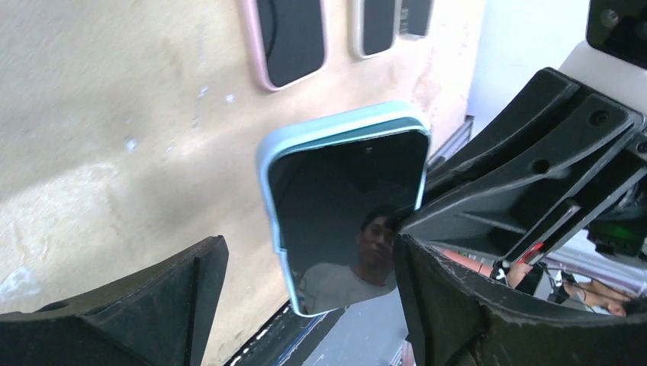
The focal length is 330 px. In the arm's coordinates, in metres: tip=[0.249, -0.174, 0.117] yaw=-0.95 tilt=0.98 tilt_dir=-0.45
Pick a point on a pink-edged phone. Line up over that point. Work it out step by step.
Pink-edged phone: at (286, 22)
Where the gripper would land: (296, 234)
Offset right in the image ≈ 0.091 m (as if seen from straight overhead; perspective puts the point's pixel left of the landing spot)
Offset up in the image ≈ 0.095 m
Image right, in the arm's axes = (cos(yaw), sin(yaw)) = (cos(-0.95), sin(-0.95)) = (0.582, -0.813)
Image up, in the arm's axes = (-sin(yaw), cos(yaw)) = (0.813, 0.582)
Move = offset right × image right + offset up × image up = 0.091 × (0.582, -0.813) + 0.095 × (0.813, 0.582) = (0.130, -0.019) m
New position = tip + move = (0.249, -0.174) + (0.130, -0.019) = (0.379, -0.193) m
Length of the move = √(0.130² + (-0.019)²) = 0.131 m
Lined up to begin with (within 0.02 m)? 0.131 ≥ 0.02, so no
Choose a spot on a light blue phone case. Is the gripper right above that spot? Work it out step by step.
Light blue phone case: at (387, 118)
Where the gripper would land: (296, 234)
Offset right in the image ≈ 0.019 m
Offset up in the image ≈ 0.056 m
Image right, in the arm's axes = (cos(yaw), sin(yaw)) = (cos(-0.95), sin(-0.95)) = (0.582, -0.813)
Image up, in the arm's axes = (-sin(yaw), cos(yaw)) = (0.813, 0.582)
Move = offset right × image right + offset up × image up = 0.019 × (0.582, -0.813) + 0.056 × (0.813, 0.582) = (0.057, 0.017) m
New position = tip + move = (0.249, -0.174) + (0.057, 0.017) = (0.306, -0.157) m
Length of the move = √(0.057² + 0.017²) = 0.059 m
Lined up (within 0.02 m)? 0.059 ≥ 0.02, so no
